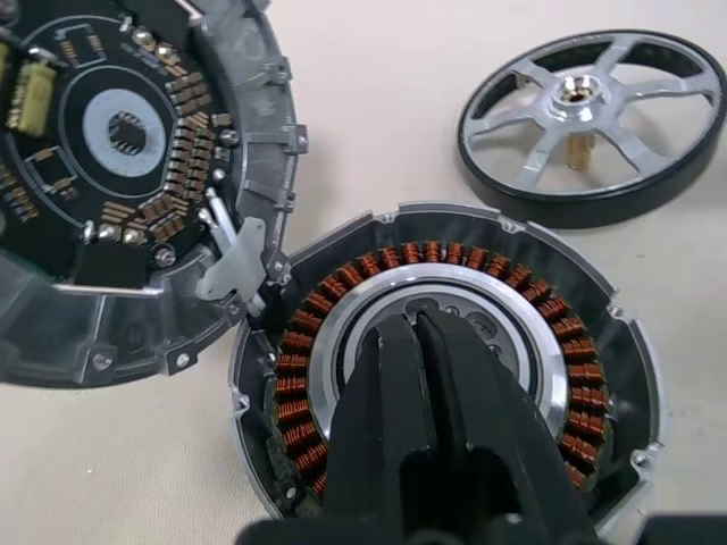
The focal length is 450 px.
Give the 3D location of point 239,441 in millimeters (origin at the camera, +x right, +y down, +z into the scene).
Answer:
(-26, 33, 92)

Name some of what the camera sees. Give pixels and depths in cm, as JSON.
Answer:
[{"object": "spoked rotor", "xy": [590, 107], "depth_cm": 14.5}, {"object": "motor housing", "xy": [581, 386], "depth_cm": 10.1}]

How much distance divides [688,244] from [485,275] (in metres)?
0.083

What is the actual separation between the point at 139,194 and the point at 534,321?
93 mm

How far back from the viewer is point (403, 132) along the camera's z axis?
17.8cm

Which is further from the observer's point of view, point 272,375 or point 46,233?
point 272,375

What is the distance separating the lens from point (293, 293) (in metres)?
0.117

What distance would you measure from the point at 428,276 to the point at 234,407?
5.7cm

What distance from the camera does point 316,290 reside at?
12.0 cm

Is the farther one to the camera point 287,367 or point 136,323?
point 287,367

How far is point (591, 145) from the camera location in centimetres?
14.9

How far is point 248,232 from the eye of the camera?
0.102m

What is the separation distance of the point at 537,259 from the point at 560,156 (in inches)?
2.34

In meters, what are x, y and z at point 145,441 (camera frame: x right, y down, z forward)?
(-0.057, 0.042, 0.117)

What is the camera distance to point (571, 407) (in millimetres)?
99

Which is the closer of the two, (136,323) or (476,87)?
(136,323)

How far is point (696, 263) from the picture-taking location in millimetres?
142

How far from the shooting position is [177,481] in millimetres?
111
